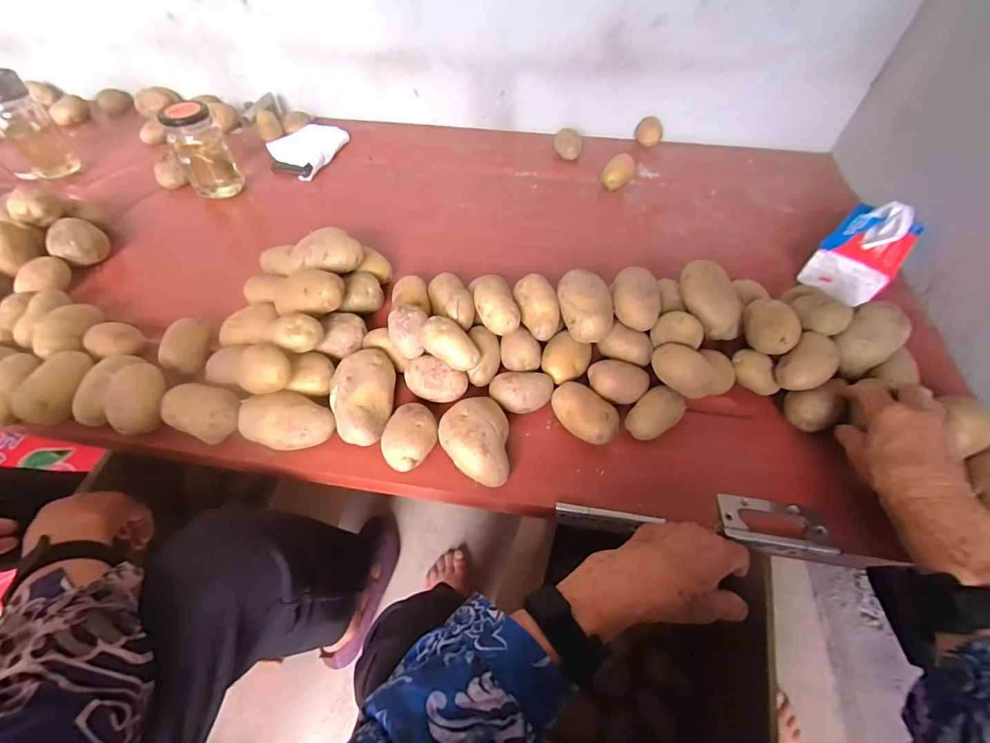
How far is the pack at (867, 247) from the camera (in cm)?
60.7
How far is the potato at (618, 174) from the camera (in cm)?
75.9
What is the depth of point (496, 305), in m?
0.47
